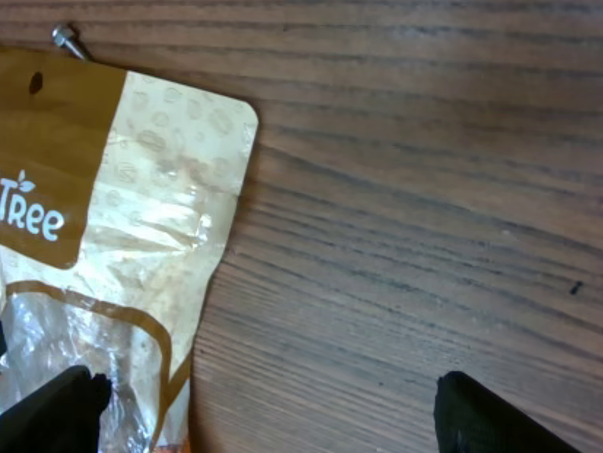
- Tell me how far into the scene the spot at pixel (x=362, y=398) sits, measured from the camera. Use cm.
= 17.9
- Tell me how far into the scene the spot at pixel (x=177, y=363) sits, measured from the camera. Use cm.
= 19.3
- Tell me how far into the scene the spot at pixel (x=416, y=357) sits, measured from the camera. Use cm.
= 16.4
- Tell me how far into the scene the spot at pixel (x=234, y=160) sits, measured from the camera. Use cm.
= 15.2
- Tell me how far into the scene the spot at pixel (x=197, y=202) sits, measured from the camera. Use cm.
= 15.5
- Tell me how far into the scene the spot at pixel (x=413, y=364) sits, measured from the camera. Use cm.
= 16.5
